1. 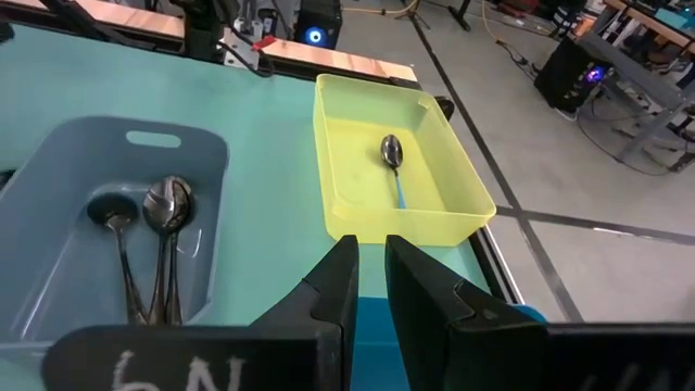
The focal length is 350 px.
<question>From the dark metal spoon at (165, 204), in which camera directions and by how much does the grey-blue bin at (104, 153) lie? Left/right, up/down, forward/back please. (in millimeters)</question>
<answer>Left by 58 millimetres, up by 48 millimetres and forward by 0 millimetres.</answer>
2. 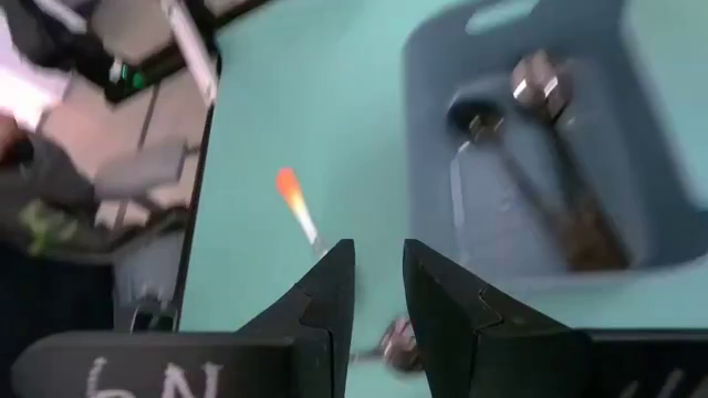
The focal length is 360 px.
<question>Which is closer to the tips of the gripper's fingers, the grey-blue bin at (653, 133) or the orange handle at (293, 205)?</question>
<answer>The grey-blue bin.</answer>
